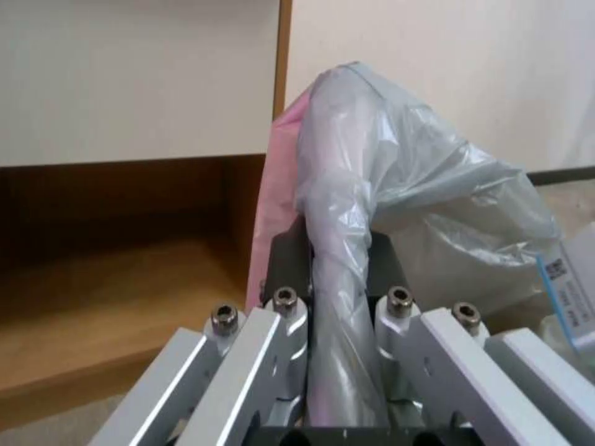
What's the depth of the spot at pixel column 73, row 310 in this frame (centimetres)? Looks like 41.6cm.
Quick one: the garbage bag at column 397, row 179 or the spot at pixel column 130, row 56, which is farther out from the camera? The spot at pixel column 130, row 56.
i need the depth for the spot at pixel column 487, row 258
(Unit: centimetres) Roughly 15.3cm.
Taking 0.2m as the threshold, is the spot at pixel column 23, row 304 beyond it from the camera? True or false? True
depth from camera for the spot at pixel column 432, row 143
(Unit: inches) Approximately 5.0in.
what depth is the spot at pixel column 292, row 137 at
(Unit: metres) It's roughly 0.136m from the lens.
